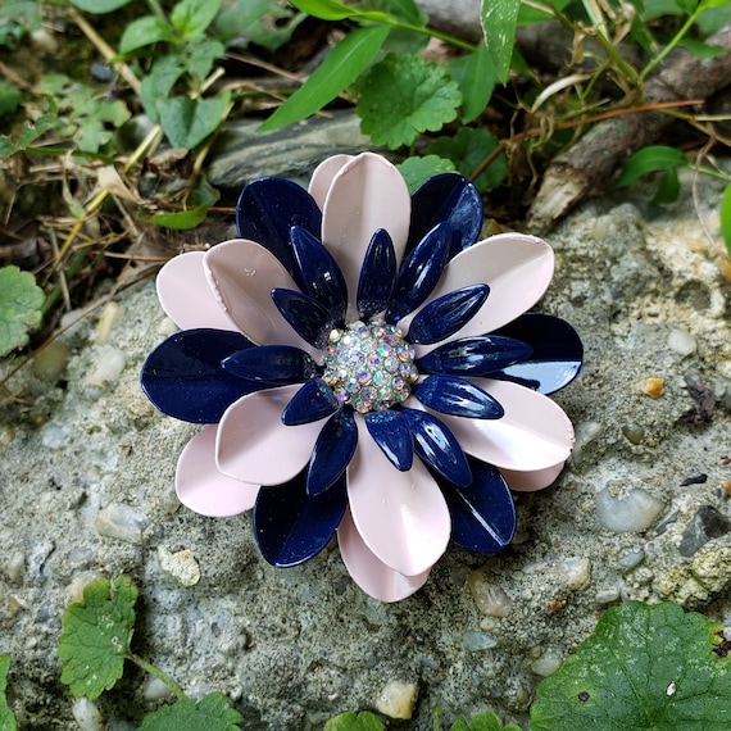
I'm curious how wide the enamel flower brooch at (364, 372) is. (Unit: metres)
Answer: about 0.064 metres
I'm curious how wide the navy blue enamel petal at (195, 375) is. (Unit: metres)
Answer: about 0.015 metres
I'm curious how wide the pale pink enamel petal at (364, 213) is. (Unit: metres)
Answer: about 0.014 metres
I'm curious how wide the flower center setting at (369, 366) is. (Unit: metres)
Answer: about 0.015 metres
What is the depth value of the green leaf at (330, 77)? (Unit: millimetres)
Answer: about 229 millimetres
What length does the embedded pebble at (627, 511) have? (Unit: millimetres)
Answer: about 11 millimetres
